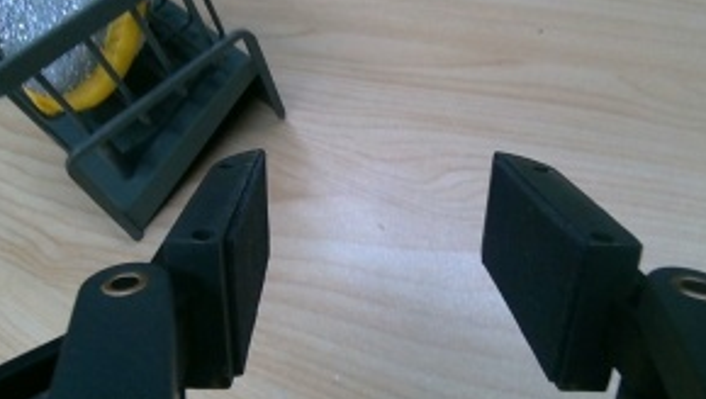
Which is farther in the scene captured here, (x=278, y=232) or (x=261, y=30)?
(x=261, y=30)

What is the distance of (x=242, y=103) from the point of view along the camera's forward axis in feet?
0.900

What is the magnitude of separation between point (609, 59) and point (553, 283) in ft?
0.673

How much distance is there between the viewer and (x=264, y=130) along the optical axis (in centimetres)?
26.2

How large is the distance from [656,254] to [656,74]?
0.299 ft

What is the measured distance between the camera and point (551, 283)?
0.083 metres

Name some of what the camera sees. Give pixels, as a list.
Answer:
- dark wire basket (186, 113)

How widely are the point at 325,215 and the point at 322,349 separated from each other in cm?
5.8

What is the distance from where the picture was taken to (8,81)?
0.528ft

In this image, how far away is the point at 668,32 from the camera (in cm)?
25.2

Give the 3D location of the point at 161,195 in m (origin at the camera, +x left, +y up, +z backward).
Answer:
(0.087, 0.002, -0.237)

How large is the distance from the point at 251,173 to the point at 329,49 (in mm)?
205

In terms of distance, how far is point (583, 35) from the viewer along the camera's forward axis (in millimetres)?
260

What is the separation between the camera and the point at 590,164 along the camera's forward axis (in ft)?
0.725

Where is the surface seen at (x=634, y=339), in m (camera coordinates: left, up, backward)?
(-0.038, -0.019, -0.073)

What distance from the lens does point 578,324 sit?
3.10 inches

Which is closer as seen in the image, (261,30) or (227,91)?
(227,91)

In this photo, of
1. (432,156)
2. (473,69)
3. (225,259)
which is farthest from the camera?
(473,69)
